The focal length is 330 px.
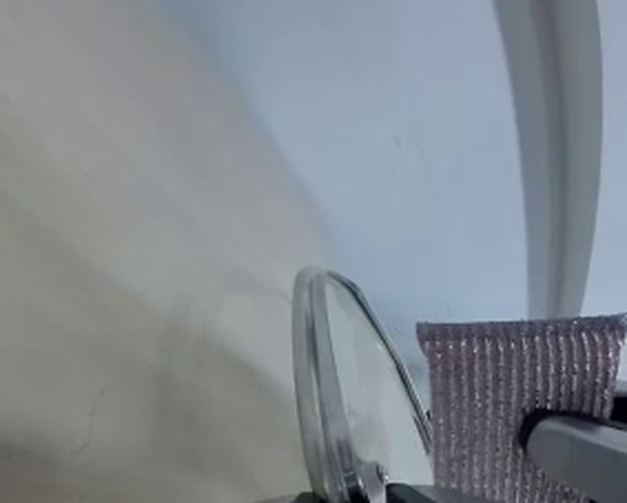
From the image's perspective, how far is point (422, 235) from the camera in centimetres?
95.5

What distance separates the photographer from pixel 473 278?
1067mm

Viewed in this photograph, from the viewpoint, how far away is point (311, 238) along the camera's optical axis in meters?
0.610

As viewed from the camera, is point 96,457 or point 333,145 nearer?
point 96,457

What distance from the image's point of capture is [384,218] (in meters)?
0.911

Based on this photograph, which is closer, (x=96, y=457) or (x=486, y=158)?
(x=96, y=457)

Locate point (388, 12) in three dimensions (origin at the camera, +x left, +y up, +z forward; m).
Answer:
(-0.140, 0.506, 0.638)

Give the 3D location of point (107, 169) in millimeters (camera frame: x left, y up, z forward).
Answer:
(114, 48, 177)

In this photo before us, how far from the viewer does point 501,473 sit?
0.114 meters

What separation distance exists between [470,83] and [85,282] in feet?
2.825

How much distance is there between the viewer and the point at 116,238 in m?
0.158

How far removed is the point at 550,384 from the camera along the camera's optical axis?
10.8 cm

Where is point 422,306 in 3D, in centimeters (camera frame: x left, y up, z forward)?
(-38.1, -18.9, 112.0)

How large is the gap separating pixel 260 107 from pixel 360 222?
1.261 ft

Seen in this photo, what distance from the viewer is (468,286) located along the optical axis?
1.090 metres

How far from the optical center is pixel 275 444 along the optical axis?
0.178 meters

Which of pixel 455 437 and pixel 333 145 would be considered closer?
pixel 455 437

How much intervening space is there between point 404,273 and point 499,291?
0.420 m

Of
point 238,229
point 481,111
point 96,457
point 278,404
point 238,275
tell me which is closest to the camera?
point 96,457

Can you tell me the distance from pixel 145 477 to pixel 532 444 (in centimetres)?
15.4

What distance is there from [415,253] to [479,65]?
0.539m

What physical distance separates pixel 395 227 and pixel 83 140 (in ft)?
2.759

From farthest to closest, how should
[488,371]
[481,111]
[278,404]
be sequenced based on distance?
[481,111]
[278,404]
[488,371]
